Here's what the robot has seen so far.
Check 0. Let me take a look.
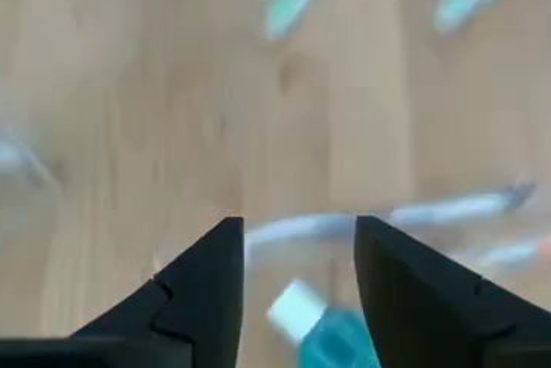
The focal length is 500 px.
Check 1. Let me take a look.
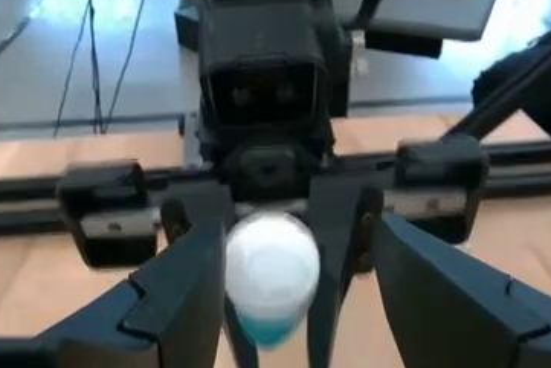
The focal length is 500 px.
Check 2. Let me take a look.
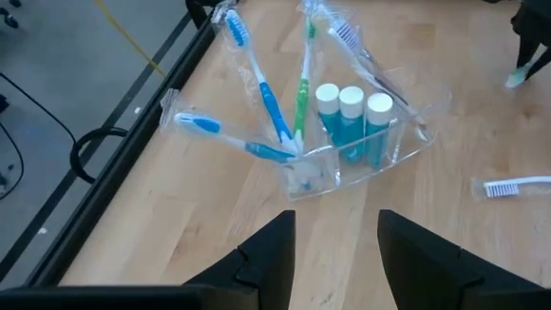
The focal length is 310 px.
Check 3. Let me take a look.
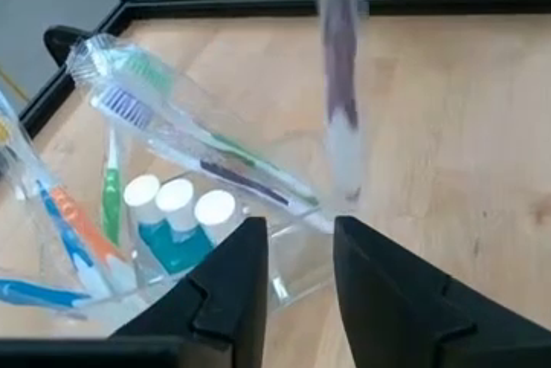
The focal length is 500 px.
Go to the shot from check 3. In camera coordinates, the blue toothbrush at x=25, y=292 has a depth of 25 cm.
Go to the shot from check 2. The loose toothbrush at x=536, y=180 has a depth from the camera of 31 cm.
